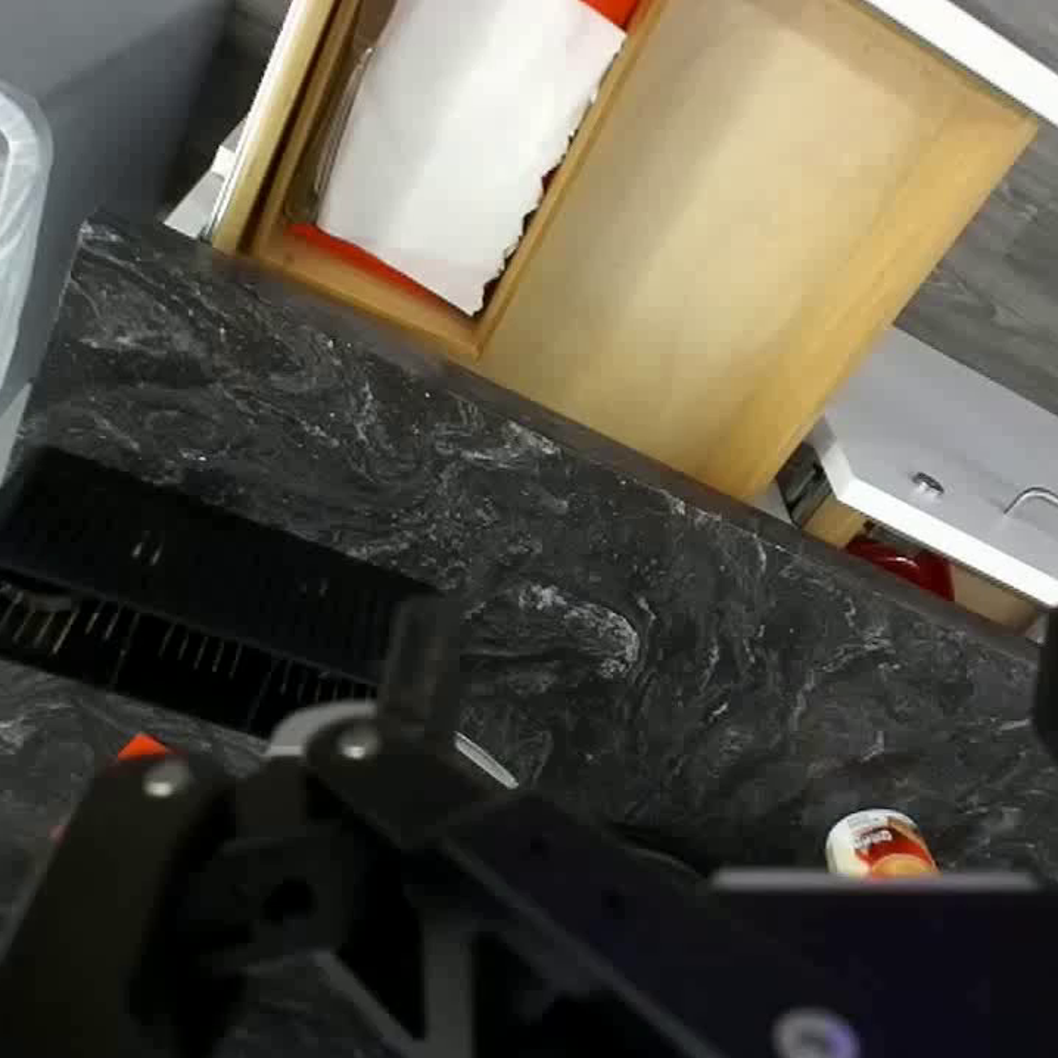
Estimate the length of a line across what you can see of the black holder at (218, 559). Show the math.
Actual span ≈ 11.6 cm
Edge pixels: (142, 698), (208, 508)
Span in the image = √((208 - 142)² + (698 - 508)²) = 201 px
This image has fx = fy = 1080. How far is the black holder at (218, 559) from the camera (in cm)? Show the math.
Depth = focal length · actual span / span in the image = 1080 · 11.6 / 201 = 62.3 cm
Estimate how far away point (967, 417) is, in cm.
135.1
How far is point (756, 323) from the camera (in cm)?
74.0
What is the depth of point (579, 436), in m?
0.640
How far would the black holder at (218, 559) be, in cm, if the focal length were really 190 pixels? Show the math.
Depth = focal length · actual span / span in the image = 190 · 11.6 / 201 = 11.0 cm
